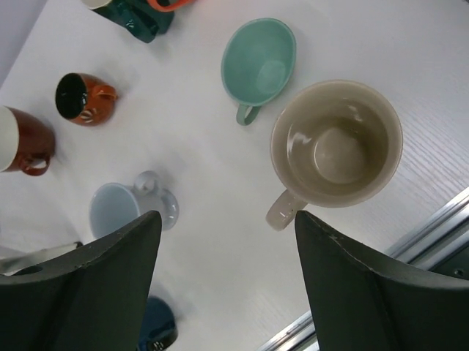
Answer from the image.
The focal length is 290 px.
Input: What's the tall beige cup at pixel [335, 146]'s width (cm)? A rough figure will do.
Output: 9 cm
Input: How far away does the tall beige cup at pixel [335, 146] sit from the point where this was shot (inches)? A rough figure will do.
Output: 13 in
